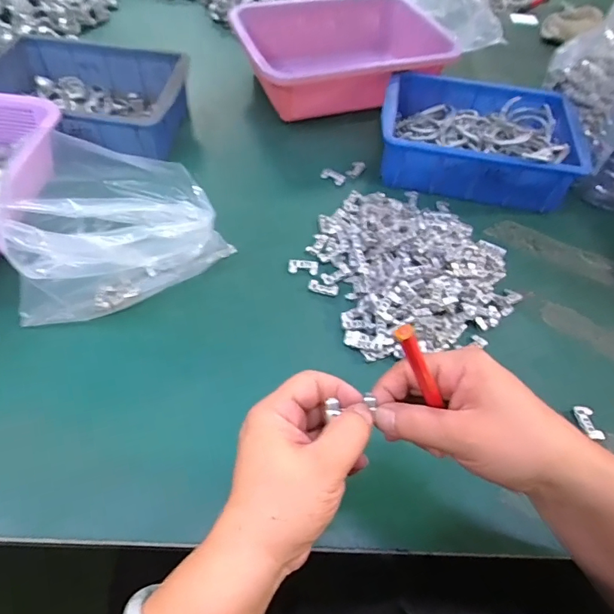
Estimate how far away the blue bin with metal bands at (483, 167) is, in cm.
58.3
